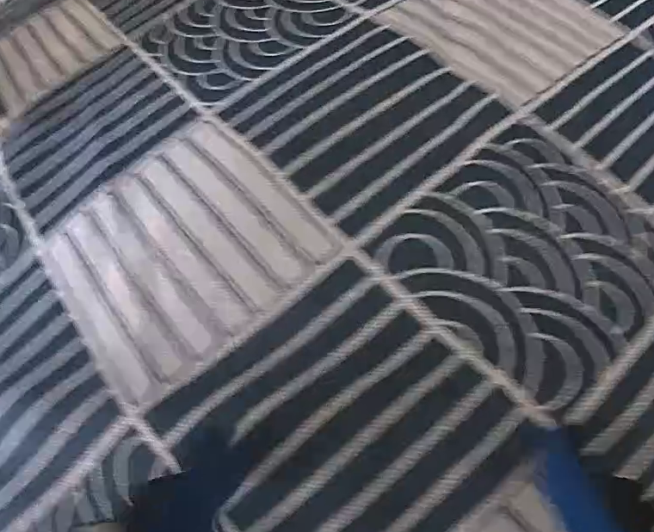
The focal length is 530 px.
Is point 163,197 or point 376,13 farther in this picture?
point 376,13

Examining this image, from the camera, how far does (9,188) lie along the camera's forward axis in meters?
0.184

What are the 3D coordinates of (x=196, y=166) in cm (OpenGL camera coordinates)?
(-4.4, 3.3, -17.2)

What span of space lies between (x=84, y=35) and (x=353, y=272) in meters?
0.187

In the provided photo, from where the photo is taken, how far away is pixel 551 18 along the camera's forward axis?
18.5cm

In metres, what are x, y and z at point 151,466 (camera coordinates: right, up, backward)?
(-0.048, -0.053, -0.129)

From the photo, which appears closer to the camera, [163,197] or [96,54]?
[163,197]

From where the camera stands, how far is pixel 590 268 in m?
0.136

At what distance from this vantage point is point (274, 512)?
12.0 centimetres

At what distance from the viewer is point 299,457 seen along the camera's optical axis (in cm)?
12.6

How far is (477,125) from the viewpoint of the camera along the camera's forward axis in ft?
0.537

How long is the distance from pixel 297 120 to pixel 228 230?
1.80 inches

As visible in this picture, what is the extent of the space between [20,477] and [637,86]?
9.79 inches

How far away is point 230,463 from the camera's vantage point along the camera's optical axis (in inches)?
4.96

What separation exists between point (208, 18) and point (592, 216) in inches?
6.88

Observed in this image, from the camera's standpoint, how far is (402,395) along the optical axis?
12.9cm

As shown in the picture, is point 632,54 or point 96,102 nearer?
point 632,54
